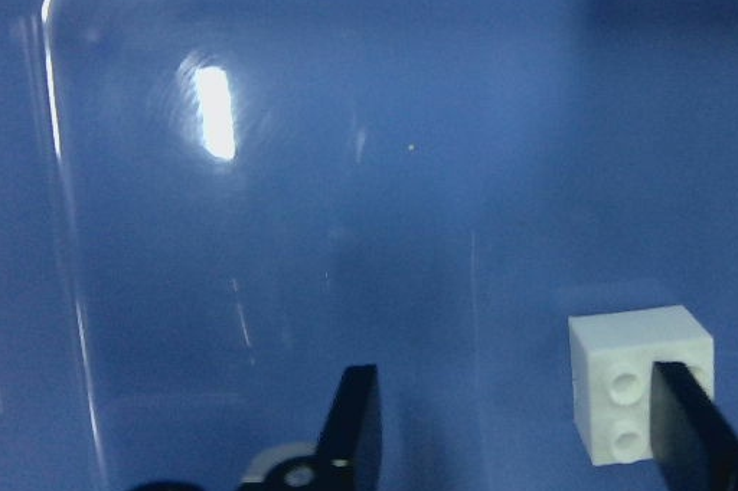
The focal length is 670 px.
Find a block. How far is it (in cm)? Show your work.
Position in the image: (616, 347)
Edges: (639, 312), (648, 458)
Span in pixels = √((648 − 639)² + (458 − 312)²) = 146 px
Real span ≈ 3.6 cm
Depth = focal length × real span ÷ span in pixels = 670 × 3.6 ÷ 146 = 16.5 cm
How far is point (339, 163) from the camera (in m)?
0.168
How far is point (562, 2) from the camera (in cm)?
16.4
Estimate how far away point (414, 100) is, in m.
0.166
